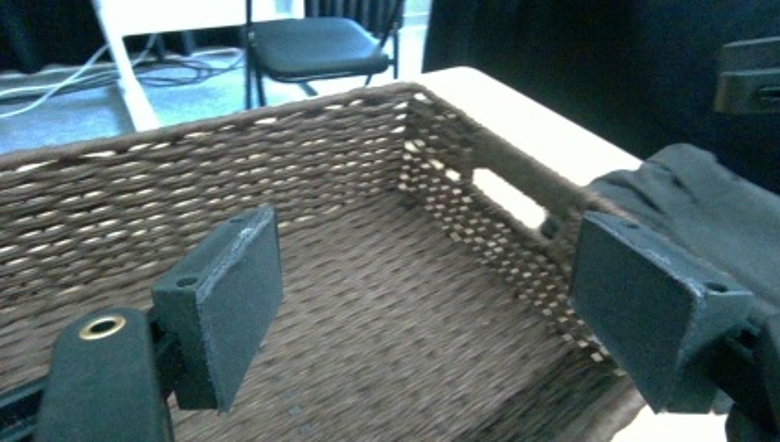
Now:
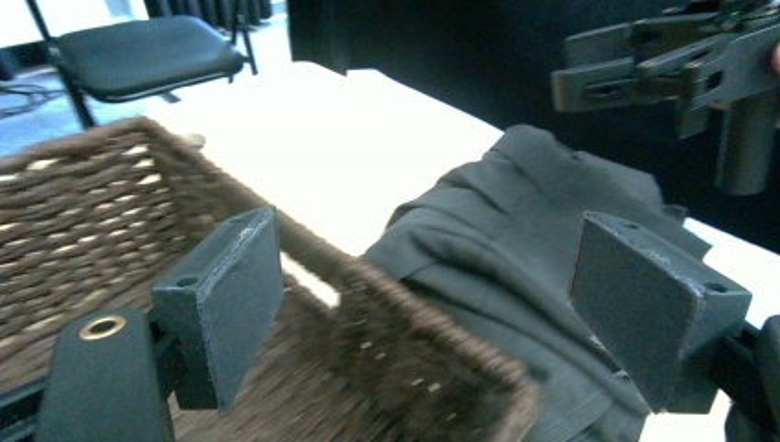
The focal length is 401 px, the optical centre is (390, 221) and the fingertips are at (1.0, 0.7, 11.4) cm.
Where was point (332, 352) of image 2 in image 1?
[513, 285]
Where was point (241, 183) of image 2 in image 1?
[497, 135]
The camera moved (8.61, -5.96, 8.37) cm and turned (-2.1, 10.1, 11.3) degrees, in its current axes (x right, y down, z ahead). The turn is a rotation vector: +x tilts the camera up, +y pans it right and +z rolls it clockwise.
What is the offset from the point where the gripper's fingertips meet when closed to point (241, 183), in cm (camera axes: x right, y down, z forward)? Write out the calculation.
In image 1: (497, 135)
Lens distortion: small
Without the rotation = (497, 135) rotated by (2.1, -10.1, -11.3) degrees = (405, 110)
Parallax in x = 405 − 241 = 164 px
Pixels from centre = 405 − 390 = 15 px
Depth = (focal length × move right − pixels from centre × move ahead) ÷ parallax = (401 × 8.61 − 15 × 8.37) ÷ 164 = (3452.61 − 125.55) ÷ 164 = 3327.06 ÷ 164 = 20.3 cm
Right of the camera = (x − centre x) × depth ÷ focal length = (241 − 390) × 20.3 ÷ 401 = -7.5 cm
Down from the camera = (y − centre y) × depth ÷ focal length = (183 − 221) × 20.3 ÷ 401 = -1.9 cm
Offset = (right, down, depth) − fingertips = (-7.5, -1.9, 20.3) − (1.0, 0.7, 11.4) = (-8.5, -2.6, 8.9) cm
Is that point where the fingertips would close? no
